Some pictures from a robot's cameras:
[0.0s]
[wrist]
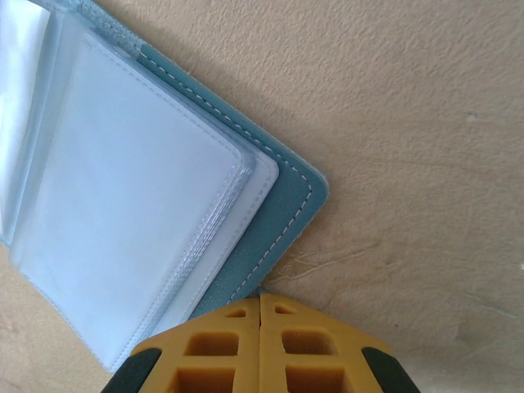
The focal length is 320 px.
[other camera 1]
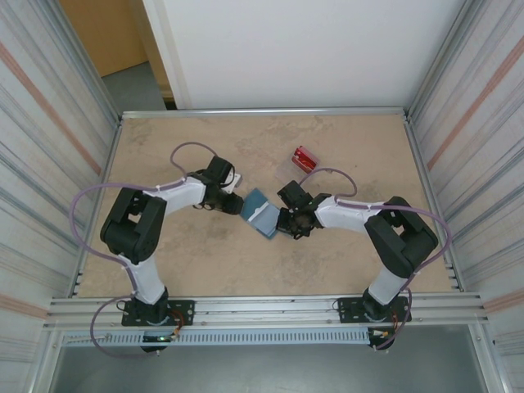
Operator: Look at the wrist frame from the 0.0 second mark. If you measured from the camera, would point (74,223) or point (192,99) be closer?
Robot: point (192,99)
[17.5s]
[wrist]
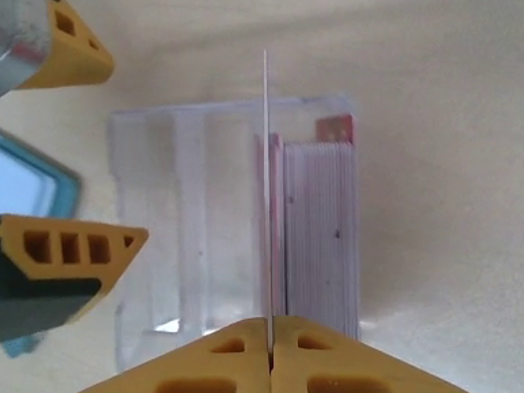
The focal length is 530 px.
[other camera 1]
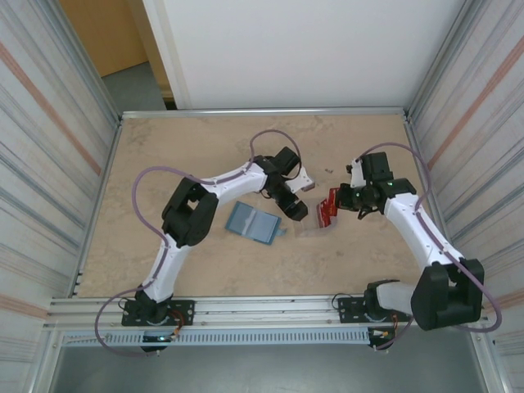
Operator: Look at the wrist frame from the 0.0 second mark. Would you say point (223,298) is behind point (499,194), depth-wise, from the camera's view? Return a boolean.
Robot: true
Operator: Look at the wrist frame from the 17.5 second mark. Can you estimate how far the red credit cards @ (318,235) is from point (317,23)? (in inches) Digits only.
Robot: 4
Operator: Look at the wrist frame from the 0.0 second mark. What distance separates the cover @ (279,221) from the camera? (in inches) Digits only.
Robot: 3
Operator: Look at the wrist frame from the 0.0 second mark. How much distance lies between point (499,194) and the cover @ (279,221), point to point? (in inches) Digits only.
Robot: 2
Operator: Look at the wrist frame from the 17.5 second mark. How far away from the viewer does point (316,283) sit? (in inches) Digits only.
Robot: 5
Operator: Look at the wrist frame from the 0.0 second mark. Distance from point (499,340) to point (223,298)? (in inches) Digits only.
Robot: 3
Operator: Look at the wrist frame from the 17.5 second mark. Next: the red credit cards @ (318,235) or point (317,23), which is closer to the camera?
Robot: red credit cards @ (318,235)
